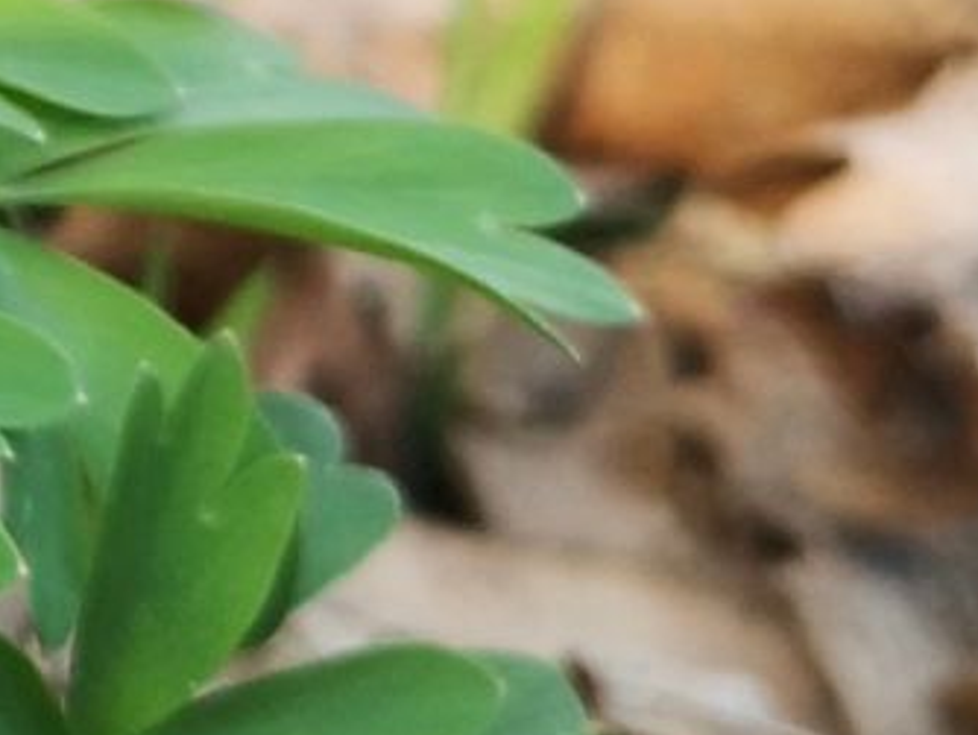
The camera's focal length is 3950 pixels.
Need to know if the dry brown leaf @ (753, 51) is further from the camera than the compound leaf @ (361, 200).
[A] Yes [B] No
[A]
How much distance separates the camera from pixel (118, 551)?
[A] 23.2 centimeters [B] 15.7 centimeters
[B]
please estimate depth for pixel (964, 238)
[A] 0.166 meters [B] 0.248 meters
[B]
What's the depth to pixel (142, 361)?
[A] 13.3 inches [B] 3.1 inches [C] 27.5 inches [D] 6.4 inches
[D]
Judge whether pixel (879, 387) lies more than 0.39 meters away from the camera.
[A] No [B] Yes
[A]
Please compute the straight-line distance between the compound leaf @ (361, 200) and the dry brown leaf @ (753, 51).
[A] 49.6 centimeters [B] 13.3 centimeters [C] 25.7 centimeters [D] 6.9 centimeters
[B]
